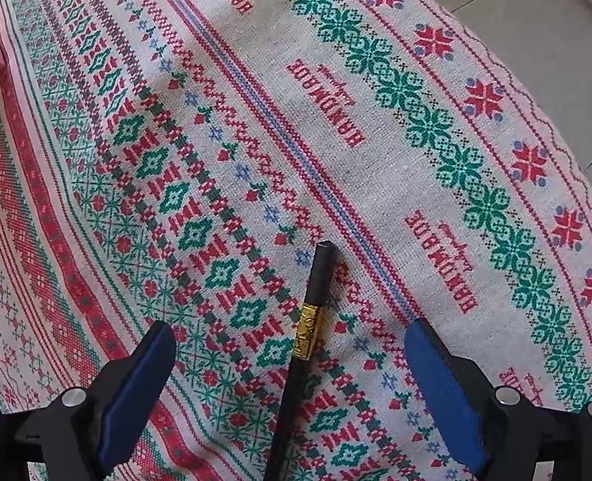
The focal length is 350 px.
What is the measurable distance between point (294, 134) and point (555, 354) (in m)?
0.136

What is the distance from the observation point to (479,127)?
0.364 feet

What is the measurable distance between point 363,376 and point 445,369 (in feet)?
0.139

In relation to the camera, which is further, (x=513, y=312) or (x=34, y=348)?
(x=34, y=348)

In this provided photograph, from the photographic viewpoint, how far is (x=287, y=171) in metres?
0.125

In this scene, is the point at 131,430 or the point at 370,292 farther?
the point at 370,292

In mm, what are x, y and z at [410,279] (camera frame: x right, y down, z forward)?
(40, 14, 118)

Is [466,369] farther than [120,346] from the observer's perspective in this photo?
No

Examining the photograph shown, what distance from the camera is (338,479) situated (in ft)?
0.407

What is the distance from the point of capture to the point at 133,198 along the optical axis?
0.450 ft

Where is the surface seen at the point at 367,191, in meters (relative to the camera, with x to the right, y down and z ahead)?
(0.025, -0.017, 0.120)

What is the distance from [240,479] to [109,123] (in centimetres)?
17.4

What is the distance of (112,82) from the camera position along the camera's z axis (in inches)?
5.43

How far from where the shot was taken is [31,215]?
15.2cm

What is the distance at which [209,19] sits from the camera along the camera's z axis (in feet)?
0.413

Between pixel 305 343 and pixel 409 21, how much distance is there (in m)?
0.129

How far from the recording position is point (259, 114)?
0.125 m
